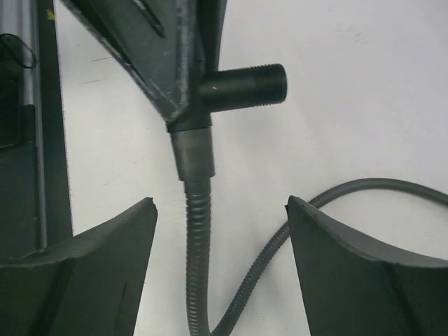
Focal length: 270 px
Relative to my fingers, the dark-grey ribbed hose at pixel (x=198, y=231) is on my left.
